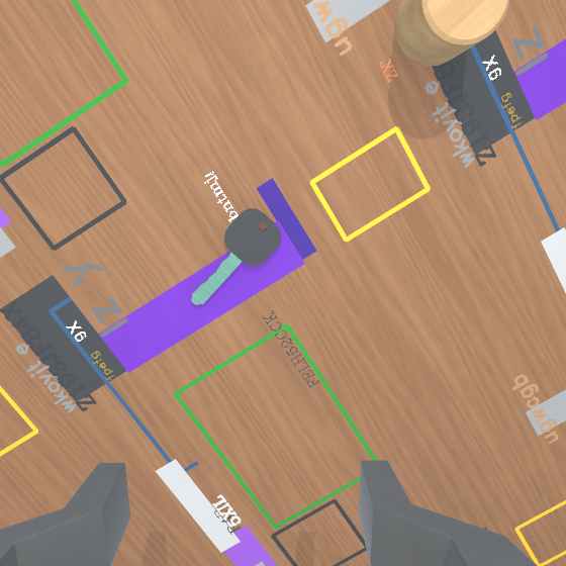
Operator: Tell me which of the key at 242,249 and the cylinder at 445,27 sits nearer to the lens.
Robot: The cylinder.
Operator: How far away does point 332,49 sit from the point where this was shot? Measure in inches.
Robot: ~8 inches.
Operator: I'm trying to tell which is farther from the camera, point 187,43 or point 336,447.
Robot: Point 336,447.
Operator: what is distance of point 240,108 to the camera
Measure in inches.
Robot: ~8 inches.
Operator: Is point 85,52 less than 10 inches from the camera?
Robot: Yes.
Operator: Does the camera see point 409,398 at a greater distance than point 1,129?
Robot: Yes.
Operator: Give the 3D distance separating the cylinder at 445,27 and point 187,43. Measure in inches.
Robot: ~4 inches.
